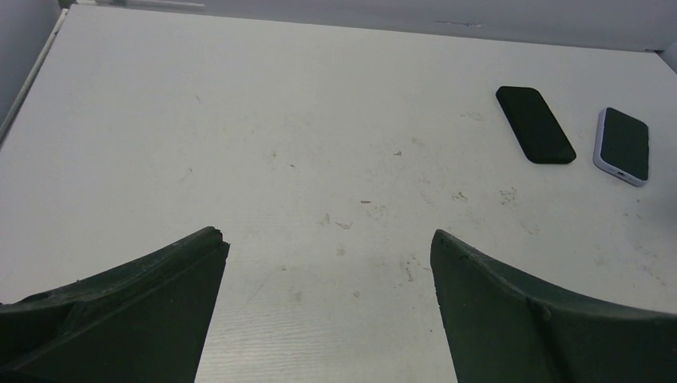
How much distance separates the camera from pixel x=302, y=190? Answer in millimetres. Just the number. 400
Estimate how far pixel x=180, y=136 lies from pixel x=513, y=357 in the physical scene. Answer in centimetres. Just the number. 42.0
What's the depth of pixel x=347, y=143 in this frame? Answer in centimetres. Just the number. 44.9
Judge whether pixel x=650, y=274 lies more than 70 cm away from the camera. No.
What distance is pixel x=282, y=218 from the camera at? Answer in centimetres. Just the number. 37.6
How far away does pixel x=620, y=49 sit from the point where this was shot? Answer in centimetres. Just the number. 75.7
